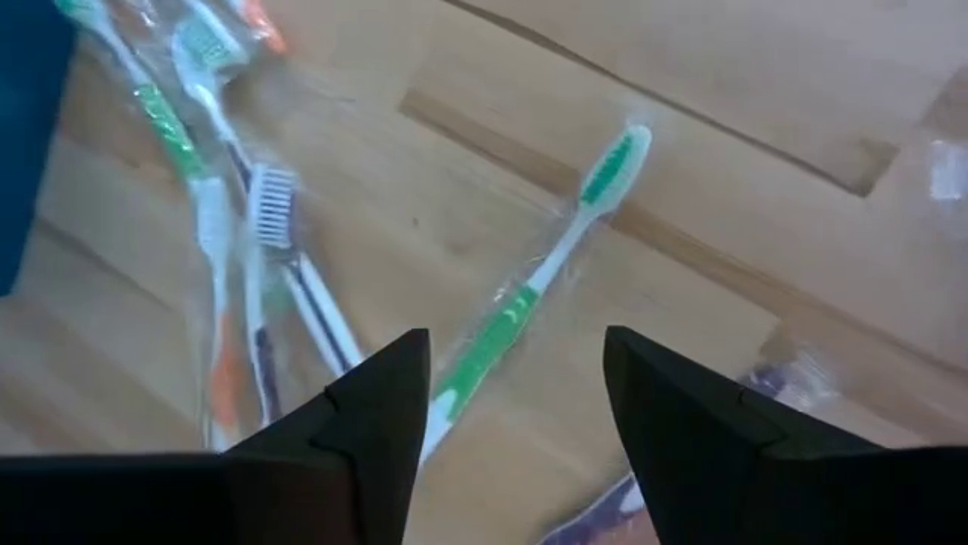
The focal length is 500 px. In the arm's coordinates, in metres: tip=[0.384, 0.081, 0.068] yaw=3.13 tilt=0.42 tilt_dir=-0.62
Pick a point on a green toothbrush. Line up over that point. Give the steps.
Green toothbrush: at (537, 295)
Spot straight below the gripper: (580, 296)
Gap right in the image ≈ -0.015 m
Gap up in the image ≈ 0.000 m
Image right, in the arm's axes = (cos(yaw), sin(yaw)) = (cos(3.13), sin(3.13)) = (-1.000, 0.012)
Image up, in the arm's axes = (-sin(yaw), cos(yaw)) = (-0.012, -1.000)
Move = gap right · image right + gap up · image up = -0.015 · (-1.000, 0.012) + 0.000 · (-0.012, -1.000) = (0.015, 0.000) m
Target = tip + move = (0.384, 0.081) + (0.015, 0.000) = (0.399, 0.081) m
Distance to move = √(0.015² + 0.000²) = 0.015 m
Lined up to begin with (within 0.02 m)? 0.015 < 0.02, so yes
